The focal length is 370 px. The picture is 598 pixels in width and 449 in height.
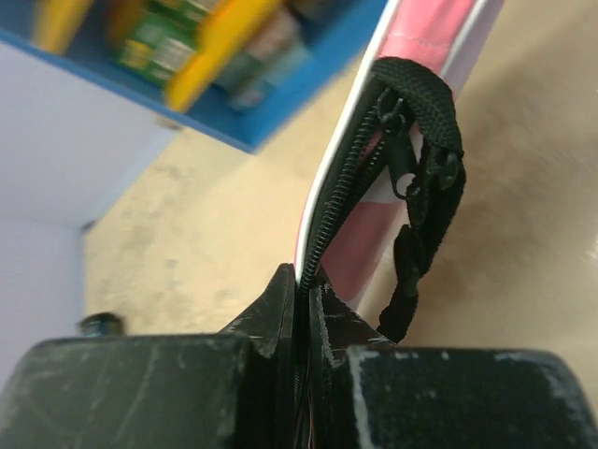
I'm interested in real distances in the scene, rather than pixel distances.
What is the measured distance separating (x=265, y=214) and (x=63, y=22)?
288mm

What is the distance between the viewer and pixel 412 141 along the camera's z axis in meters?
0.12

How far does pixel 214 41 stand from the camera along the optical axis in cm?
39.2

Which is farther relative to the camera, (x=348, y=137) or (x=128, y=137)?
(x=128, y=137)

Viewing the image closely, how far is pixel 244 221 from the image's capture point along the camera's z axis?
20.62 inches

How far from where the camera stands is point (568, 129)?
29.3 cm

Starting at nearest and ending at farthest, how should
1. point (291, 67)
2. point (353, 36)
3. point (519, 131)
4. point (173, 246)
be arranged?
point (519, 131)
point (353, 36)
point (291, 67)
point (173, 246)

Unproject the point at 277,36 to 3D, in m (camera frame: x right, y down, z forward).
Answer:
(-0.036, -0.239, 0.450)

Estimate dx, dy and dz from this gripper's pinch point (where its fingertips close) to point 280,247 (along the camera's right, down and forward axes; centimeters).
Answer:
(-3.1, 0.4, 32.0)

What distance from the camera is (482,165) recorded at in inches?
13.01

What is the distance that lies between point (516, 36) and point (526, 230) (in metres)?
0.18

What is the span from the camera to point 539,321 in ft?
0.93

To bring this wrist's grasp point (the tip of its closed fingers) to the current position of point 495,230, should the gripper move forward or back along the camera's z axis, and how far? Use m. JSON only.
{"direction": "forward", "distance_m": 0.165}

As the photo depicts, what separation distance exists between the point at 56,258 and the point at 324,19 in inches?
31.74

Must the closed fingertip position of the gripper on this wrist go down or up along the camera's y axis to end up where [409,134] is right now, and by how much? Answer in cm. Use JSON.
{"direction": "up", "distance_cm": 4.9}

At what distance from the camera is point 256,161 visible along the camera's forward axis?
1.742 feet

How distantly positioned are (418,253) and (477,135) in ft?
0.82

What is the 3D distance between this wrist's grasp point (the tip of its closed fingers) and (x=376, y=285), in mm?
233

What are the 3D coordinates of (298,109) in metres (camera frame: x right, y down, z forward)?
(-0.011, -0.160, 0.489)

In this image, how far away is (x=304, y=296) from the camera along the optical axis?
11.5cm

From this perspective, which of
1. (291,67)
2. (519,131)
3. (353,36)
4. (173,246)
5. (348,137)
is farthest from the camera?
(173,246)

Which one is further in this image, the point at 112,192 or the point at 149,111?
the point at 112,192

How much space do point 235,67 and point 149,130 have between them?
0.32 metres

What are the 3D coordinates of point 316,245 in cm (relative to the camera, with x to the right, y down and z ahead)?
(0.3, 0.5, 11.5)

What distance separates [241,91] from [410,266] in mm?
451

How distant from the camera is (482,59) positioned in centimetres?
34.8

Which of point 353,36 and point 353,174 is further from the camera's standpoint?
point 353,36
